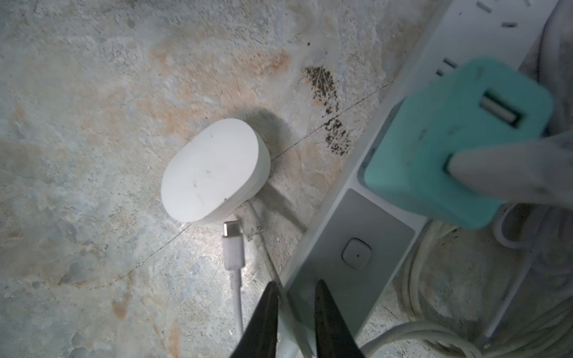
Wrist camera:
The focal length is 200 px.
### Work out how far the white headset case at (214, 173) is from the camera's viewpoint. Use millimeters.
99 mm

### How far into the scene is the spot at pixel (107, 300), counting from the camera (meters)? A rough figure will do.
0.13 m

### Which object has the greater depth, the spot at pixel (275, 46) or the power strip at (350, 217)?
The spot at pixel (275, 46)

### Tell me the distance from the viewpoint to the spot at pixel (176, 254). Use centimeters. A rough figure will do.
13 cm

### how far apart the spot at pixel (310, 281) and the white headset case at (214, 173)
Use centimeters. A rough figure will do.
7 cm

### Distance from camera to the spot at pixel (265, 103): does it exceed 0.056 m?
Yes

